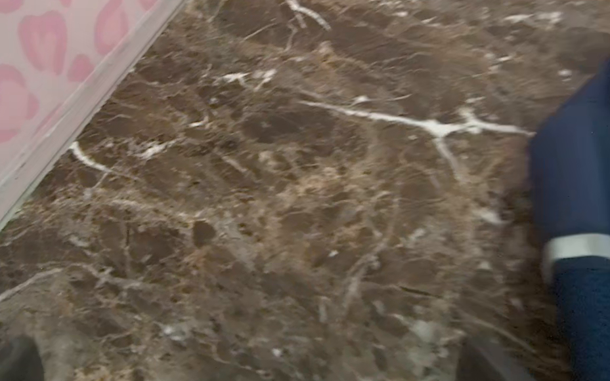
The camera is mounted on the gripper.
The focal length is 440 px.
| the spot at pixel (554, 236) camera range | 23 centimetres |
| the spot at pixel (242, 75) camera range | 36 centimetres |
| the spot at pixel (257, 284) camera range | 26 centimetres |
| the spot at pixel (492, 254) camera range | 28 centimetres |
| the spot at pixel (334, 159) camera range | 31 centimetres |
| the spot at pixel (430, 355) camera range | 25 centimetres |
